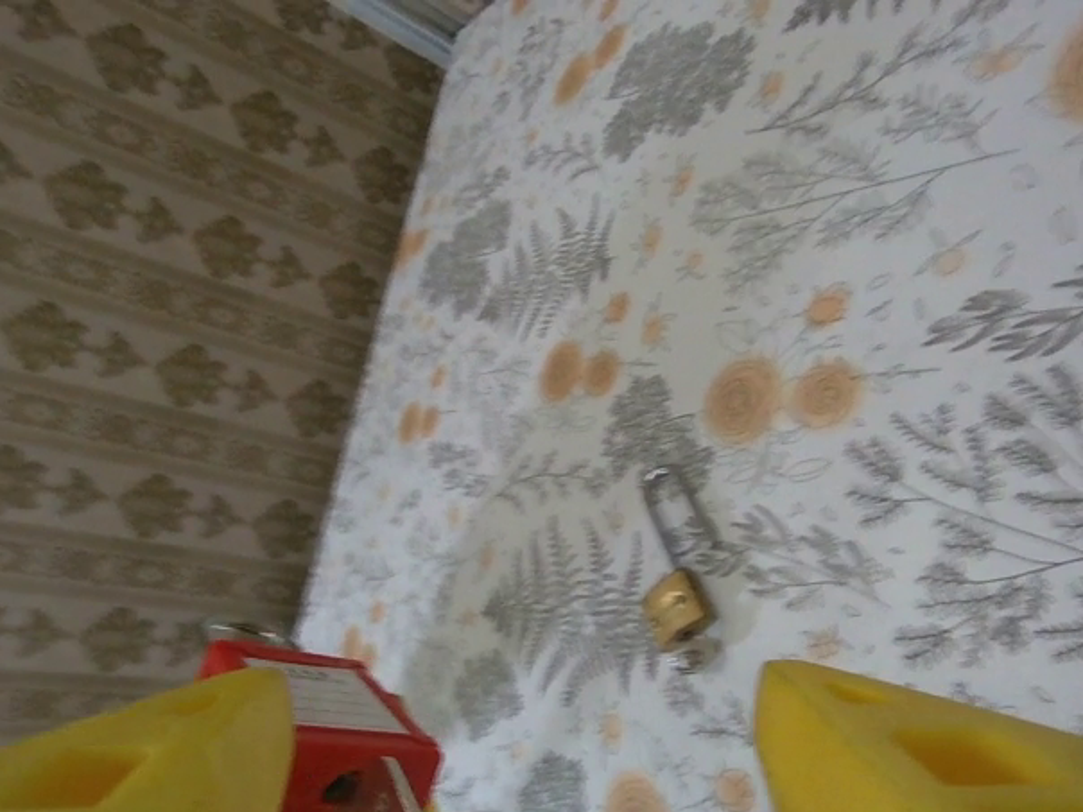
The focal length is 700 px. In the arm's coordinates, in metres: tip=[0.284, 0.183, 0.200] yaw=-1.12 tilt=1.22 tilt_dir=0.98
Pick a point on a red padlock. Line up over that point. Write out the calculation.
Red padlock: pixel (352, 725)
Where the gripper would land: (1079, 747)
Offset right in the picture ≈ -0.056 m
Offset up in the picture ≈ 0.003 m
Picture right, in the arm's axes = (cos(yaw), sin(yaw)) = (cos(-1.12), sin(-1.12)) = (0.436, -0.900)
Picture up, in the arm's axes = (-sin(yaw), cos(yaw)) = (0.900, 0.436)
Move = offset right × picture right + offset up × picture up = -0.056 × (0.436, -0.900) + 0.003 × (0.900, 0.436) = (-0.022, 0.052) m
Goal = tip + move = (0.284, 0.183) + (-0.022, 0.052) = (0.262, 0.235) m
Distance to move = √((-0.022)² + 0.052²) = 0.056 m
Lined up before the move (within 0.02 m)? 0.056 ≥ 0.02, so no
